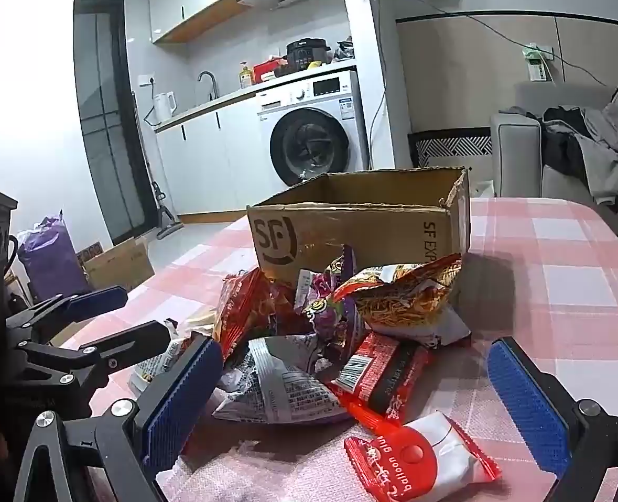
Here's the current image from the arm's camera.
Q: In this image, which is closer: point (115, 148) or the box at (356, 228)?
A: the box at (356, 228)
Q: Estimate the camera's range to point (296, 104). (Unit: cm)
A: 192.3 centimetres
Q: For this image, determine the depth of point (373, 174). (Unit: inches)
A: 17.2 inches
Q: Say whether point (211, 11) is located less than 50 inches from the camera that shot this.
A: no
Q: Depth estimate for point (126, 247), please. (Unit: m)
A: 1.565 metres
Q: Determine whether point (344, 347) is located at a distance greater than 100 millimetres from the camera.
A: yes
